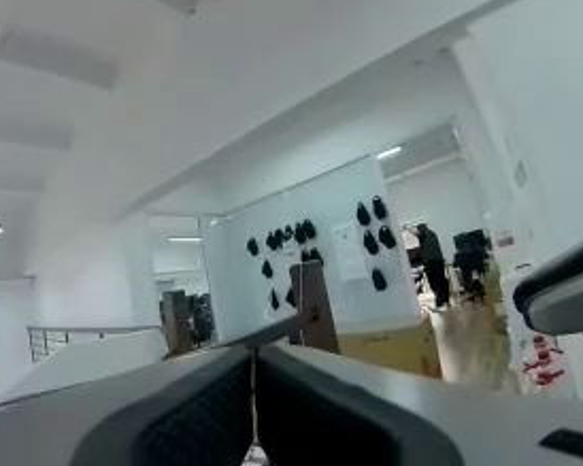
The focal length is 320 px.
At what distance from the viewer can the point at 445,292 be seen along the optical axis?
5795 millimetres

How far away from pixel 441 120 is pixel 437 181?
349.6 centimetres

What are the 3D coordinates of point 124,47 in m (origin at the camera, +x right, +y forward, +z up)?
(-1.663, 2.635, 1.862)

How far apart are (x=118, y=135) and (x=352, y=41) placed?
2553mm

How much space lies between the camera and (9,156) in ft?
11.222

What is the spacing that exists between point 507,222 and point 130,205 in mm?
3136

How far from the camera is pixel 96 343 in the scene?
2041 millimetres

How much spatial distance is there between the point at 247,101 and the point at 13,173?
4470 millimetres

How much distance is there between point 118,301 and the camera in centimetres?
336.8

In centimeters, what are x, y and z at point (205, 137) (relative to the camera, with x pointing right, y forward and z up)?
(-60.8, 215.5, 68.0)

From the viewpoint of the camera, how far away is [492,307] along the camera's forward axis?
11.529 ft

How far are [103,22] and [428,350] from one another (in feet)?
13.894

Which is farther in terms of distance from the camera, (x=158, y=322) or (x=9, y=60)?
(x=158, y=322)

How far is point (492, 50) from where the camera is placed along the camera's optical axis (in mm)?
1231

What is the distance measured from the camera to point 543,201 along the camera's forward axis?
4.244 feet

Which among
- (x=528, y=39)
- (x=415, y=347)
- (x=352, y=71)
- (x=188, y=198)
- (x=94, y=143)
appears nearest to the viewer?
(x=528, y=39)

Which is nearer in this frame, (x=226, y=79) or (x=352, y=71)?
(x=352, y=71)

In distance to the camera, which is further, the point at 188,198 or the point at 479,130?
the point at 188,198

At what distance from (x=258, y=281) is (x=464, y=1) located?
383.1cm

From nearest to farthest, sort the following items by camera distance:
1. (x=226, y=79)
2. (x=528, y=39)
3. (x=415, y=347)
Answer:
1. (x=528, y=39)
2. (x=226, y=79)
3. (x=415, y=347)

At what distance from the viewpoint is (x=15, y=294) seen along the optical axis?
15.242 feet

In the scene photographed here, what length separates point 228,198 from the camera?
467.5 cm

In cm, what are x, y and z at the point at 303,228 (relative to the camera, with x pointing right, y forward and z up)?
(14.8, 399.5, 5.0)
